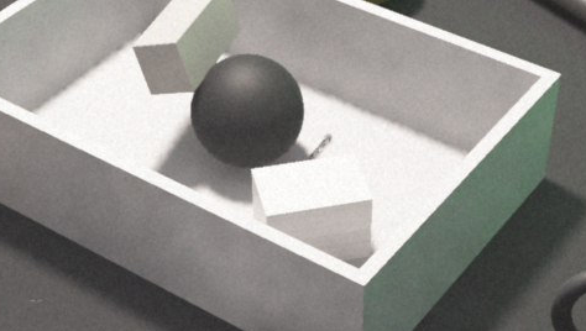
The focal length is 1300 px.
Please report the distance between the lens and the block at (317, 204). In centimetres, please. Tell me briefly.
I'd estimate 68.6 centimetres.
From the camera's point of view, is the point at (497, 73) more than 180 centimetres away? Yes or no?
no
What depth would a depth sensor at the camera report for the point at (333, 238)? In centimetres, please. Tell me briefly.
Depth: 70.2 centimetres.
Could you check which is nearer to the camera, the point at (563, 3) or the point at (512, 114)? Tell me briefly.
The point at (512, 114) is nearer the lens.
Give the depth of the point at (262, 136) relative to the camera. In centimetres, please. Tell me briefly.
The point at (262, 136) sits about 73.5 centimetres away.
